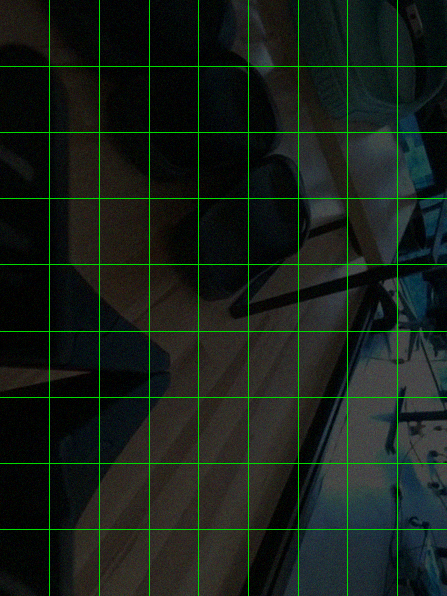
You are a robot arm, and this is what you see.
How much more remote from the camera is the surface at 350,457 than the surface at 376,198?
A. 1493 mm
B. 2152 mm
B.

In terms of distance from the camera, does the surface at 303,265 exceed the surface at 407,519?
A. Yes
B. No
B.

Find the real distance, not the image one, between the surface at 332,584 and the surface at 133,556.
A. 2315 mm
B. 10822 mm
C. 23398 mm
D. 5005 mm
A.

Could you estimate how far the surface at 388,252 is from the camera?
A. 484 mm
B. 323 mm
B.

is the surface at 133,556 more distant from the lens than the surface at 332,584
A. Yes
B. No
B.

